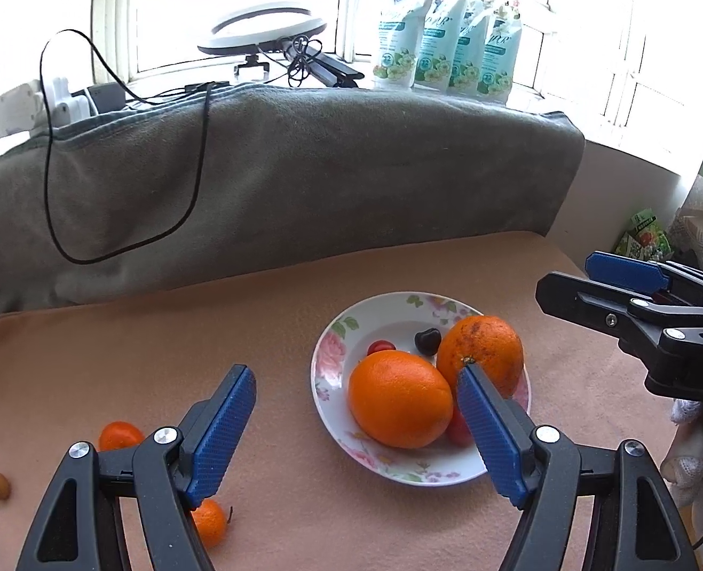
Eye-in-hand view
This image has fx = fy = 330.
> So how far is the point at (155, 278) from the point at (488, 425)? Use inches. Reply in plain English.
Measured in 3D, the distance from the point at (155, 278) to the point at (488, 425) is 12.3 in.
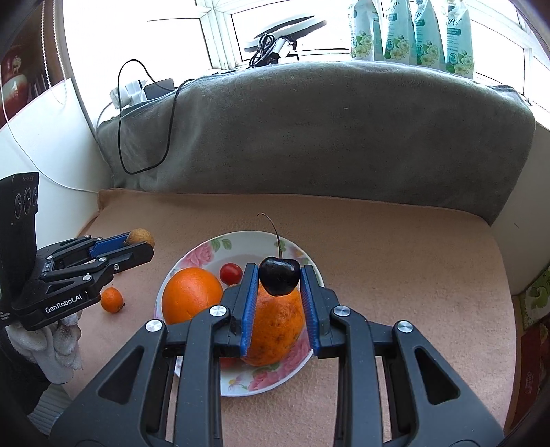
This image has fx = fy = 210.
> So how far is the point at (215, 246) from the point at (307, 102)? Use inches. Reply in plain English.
Measured in 3D, the distance from the point at (215, 246) to the point at (307, 102) is 7.7 in.
